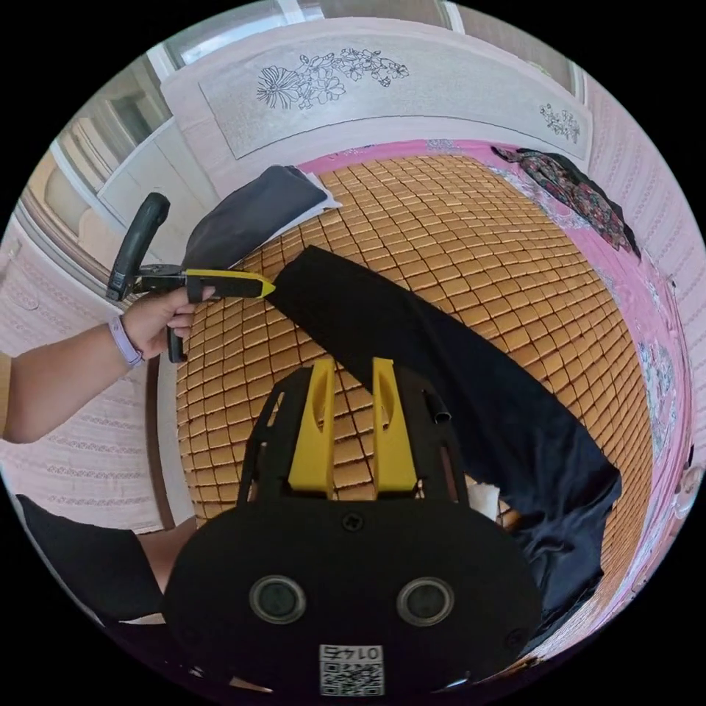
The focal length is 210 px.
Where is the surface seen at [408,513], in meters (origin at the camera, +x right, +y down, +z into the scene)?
(0.014, 0.041, 0.044)

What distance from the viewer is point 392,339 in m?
0.25

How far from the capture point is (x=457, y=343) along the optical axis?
0.744ft

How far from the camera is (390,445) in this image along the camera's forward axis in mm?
70

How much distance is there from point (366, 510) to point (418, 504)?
1.5 centimetres

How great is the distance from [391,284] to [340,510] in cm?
27.8

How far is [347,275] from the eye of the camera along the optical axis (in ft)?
0.97

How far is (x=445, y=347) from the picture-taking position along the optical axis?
0.751 feet

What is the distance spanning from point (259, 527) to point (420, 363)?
222 millimetres

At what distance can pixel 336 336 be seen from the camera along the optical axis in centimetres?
26.6

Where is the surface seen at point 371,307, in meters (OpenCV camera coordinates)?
(0.022, -0.070, 0.270)

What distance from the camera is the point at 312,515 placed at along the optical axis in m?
0.04

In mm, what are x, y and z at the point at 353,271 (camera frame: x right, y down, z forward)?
(-1, -135, 297)

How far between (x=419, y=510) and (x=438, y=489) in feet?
0.04

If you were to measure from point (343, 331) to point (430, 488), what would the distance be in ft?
0.75

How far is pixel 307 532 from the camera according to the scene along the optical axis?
0.133 ft

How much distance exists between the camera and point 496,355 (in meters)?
0.21
